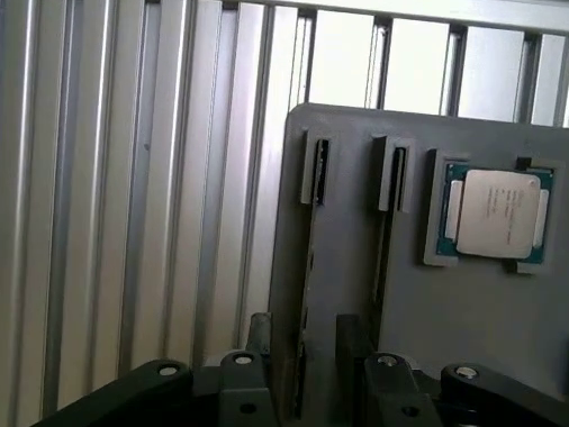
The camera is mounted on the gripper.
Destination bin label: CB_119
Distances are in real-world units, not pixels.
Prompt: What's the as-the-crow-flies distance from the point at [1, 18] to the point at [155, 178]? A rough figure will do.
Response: ~12 centimetres

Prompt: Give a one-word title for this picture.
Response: Processor

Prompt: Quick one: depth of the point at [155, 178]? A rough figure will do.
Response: ~23 centimetres

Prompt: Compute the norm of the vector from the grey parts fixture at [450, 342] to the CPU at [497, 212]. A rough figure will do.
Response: ~7 centimetres

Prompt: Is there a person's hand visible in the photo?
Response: No, there is no person's hand in view.

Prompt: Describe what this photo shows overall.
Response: A computer processor sits in a holder on a grey plate, which rests on a ridged, silvery metal surface. The plate also has two narrow slots with raised edges. Black gripper fingers reach in from the bottom of the view.

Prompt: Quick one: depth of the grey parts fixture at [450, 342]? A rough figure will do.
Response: ~24 centimetres

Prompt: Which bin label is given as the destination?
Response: CB_119

